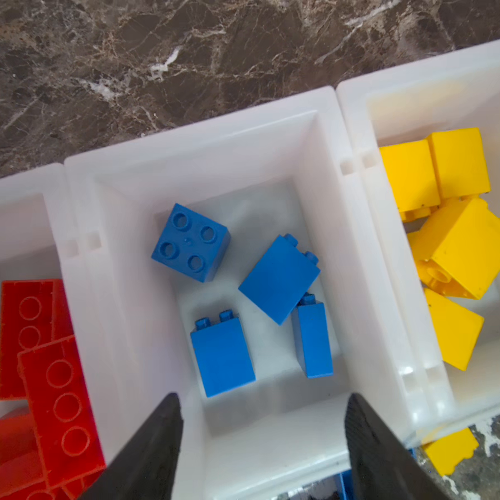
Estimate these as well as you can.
Which direction, right or left, is a sideways-moving arm going if it passes over the small blue plastic brick at pixel 193,242 before the red lego at pixel 65,431?
=> Left.
Which way would a fan aimed from the red lego at pixel 65,431 at the small yellow lego at pixel 465,242 push the air, left or right as seen by the camera?
=> Right.
A scan reads the image's pixels row by row starting from the bottom. Which does it reach first, the red lego at pixel 65,431 or the small yellow lego at pixel 465,242?
=> The red lego.
In a horizontally flipped copy of this photo, which side would the small blue plastic brick at pixel 193,242 be on compared with the small yellow lego at pixel 465,242, left or right?
=> Right.
